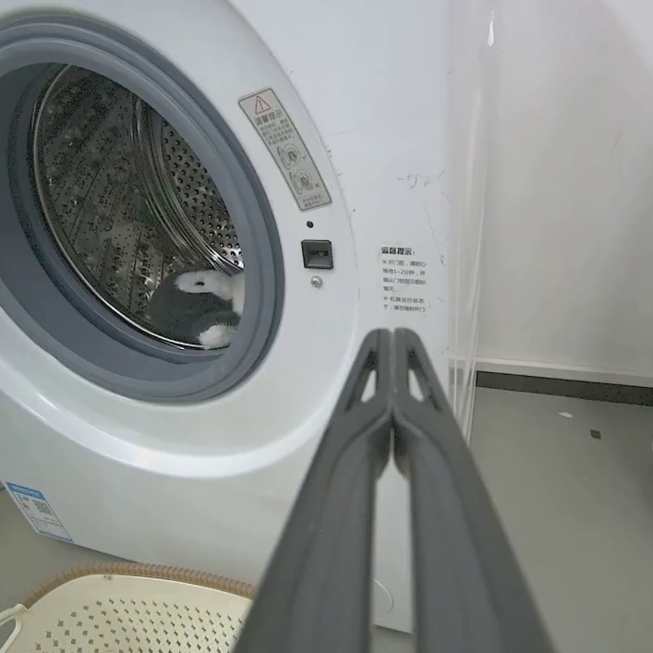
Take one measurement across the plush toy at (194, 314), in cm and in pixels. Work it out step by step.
Physical span ~ 9.2 cm
Edges: (191, 342), (200, 271)
Apparent span = sqrt((200 - 191)**2 + (342 - 271)**2) = 72 px
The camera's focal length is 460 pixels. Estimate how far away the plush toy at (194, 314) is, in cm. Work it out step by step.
Distance = focal length * physical span / apparent span = 460 * 9.2 / 72 = 58.8 cm
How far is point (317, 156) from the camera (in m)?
0.300
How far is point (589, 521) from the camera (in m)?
0.668
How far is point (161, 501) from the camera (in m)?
0.515
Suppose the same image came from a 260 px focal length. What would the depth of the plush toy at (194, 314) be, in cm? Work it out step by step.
Distance = focal length * physical span / apparent span = 260 * 9.2 / 72 = 33.2 cm
